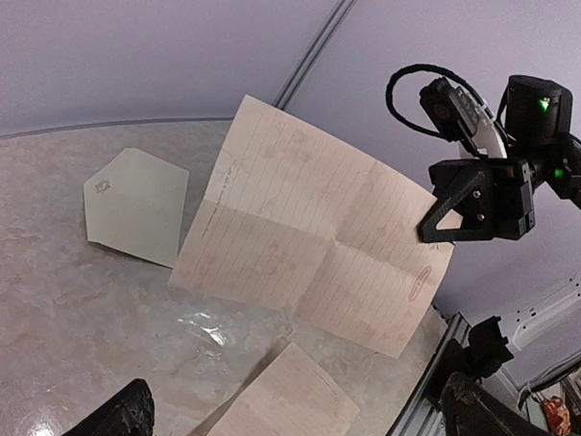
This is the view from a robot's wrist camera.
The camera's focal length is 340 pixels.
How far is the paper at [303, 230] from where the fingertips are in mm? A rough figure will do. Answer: 164 millimetres
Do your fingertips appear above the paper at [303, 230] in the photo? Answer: no
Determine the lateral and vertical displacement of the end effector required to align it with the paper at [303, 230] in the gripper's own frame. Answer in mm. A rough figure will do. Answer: right 8 millimetres, down 22 millimetres
